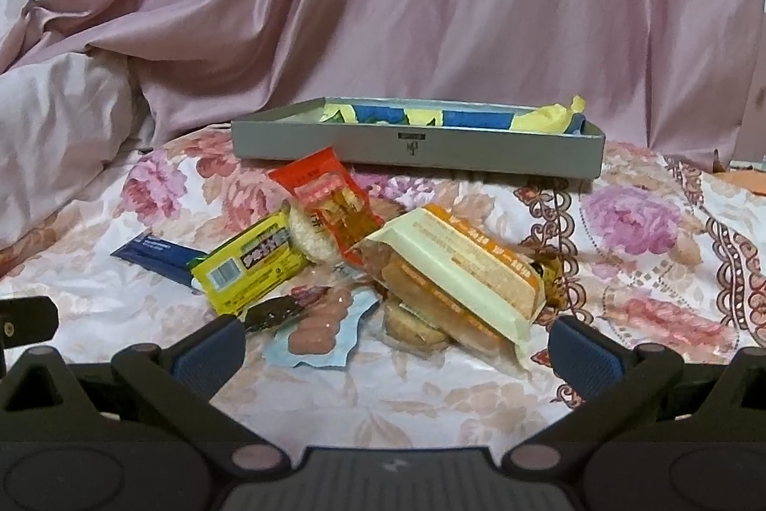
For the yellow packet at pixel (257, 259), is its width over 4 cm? yes
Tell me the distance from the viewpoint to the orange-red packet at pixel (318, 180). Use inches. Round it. 16 in
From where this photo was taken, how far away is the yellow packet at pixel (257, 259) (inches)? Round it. 14 in
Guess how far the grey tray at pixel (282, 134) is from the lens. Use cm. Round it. 42 cm
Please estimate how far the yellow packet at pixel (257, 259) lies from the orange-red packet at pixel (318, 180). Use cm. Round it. 8 cm
